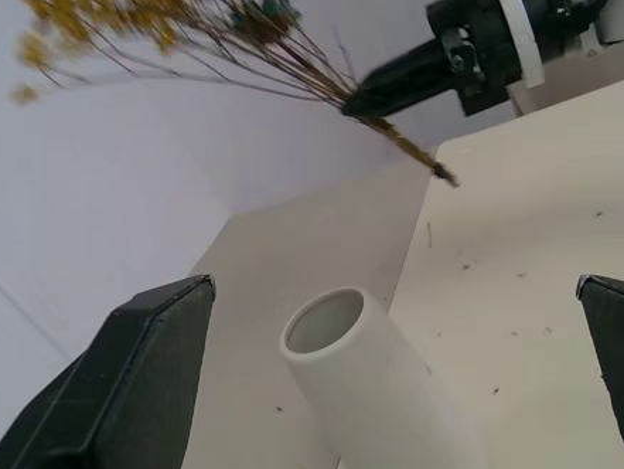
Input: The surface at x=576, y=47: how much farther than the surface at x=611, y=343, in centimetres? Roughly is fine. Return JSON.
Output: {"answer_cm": 24}
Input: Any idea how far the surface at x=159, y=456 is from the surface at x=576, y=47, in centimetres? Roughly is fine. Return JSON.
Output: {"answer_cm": 34}
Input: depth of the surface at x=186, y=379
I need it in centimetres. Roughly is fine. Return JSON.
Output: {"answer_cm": 9}
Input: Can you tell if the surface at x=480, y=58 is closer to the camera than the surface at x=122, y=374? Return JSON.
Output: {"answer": false}
